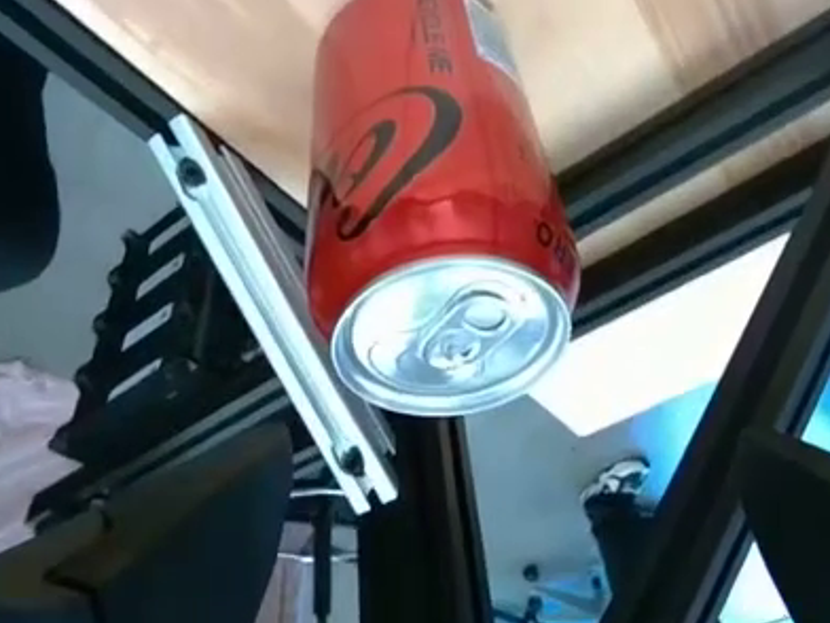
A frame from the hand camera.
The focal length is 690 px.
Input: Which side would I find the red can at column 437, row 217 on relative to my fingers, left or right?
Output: That's left.
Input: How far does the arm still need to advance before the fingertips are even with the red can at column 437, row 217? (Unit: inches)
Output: Something like 1.6 in.
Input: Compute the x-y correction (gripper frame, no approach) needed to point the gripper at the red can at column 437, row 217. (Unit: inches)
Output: Move 0.5 in left and 1.2 in up.
